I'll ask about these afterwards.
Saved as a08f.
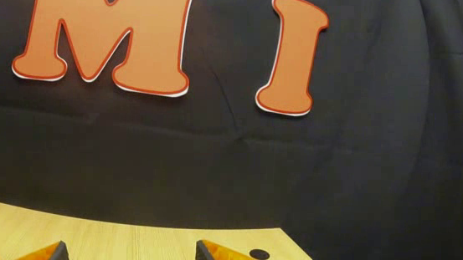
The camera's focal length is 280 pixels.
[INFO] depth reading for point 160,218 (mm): 607
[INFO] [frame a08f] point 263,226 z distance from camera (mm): 716
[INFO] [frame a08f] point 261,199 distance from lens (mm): 670
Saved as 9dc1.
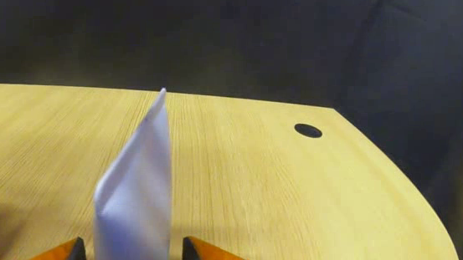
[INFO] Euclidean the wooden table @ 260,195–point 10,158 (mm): 306
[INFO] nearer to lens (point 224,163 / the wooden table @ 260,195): wooden table @ 260,195
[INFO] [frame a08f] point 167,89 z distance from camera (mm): 490
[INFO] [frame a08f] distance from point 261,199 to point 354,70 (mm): 435
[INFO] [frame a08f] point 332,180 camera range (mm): 723
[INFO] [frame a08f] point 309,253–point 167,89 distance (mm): 748
